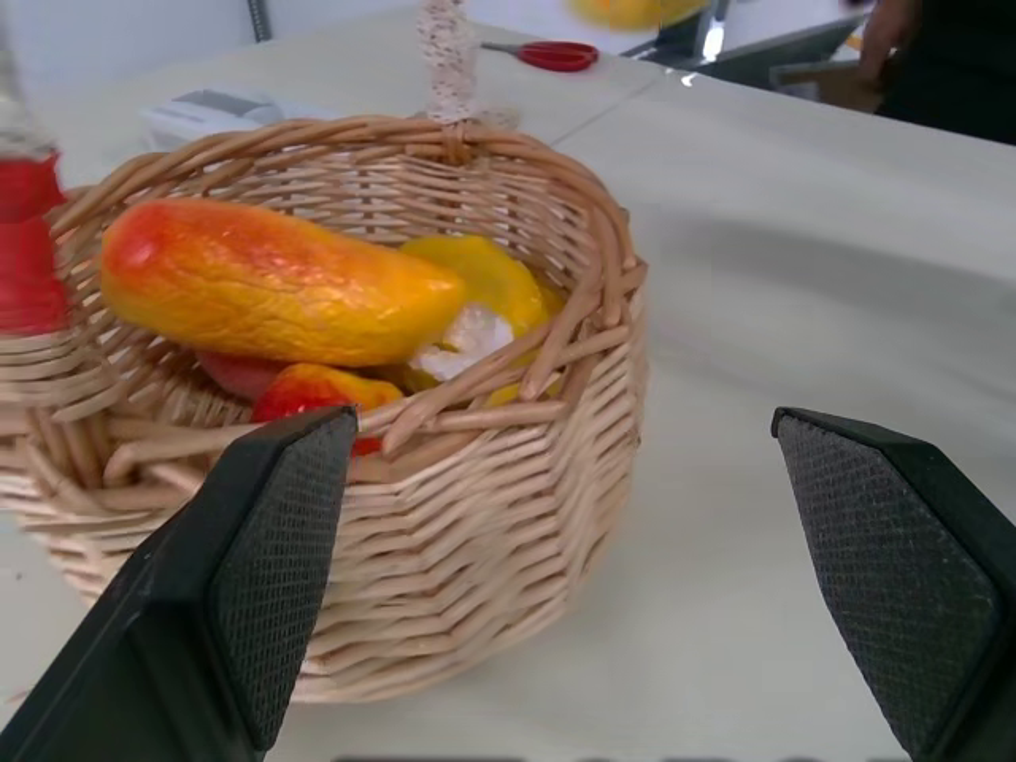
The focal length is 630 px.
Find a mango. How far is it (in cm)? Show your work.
Position in the image: (227, 278)
Opposite edges: (102, 260), (458, 312)
Apparent span = sqrt((458 - 102)^2 + (312 - 260)^2) = 360 px
True span ≈ 11.6 cm
Distance = focal length * true span / apparent span = 630 * 11.6 / 360 = 20.3 cm
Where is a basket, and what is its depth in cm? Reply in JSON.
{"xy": [478, 524], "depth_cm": 14.9}
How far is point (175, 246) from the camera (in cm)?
19.3
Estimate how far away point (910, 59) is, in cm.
83.5
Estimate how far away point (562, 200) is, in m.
0.23
